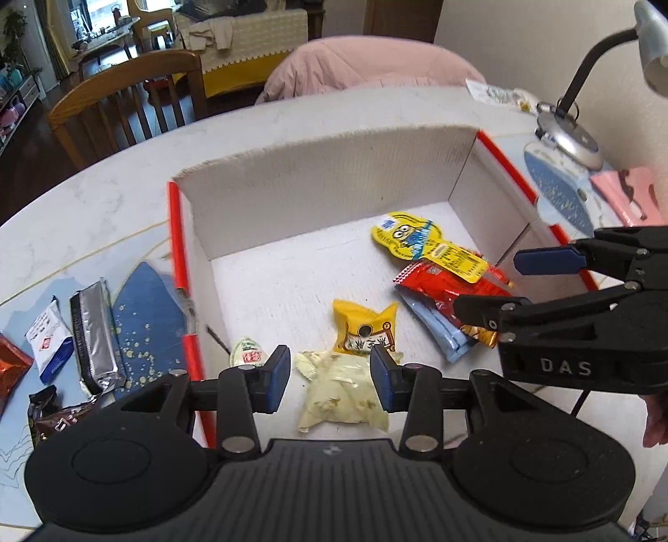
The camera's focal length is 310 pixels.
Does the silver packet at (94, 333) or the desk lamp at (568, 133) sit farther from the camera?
the desk lamp
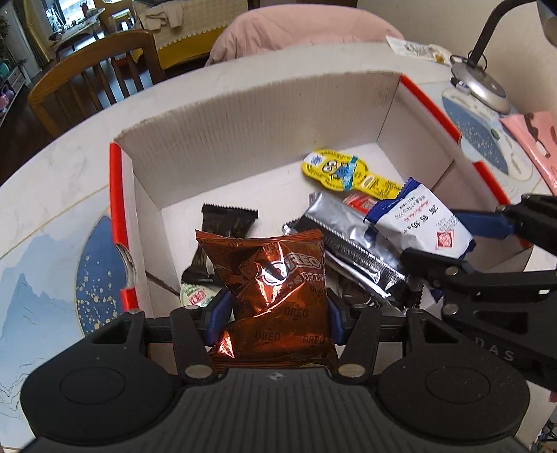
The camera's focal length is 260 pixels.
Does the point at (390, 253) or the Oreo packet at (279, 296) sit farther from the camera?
the point at (390, 253)
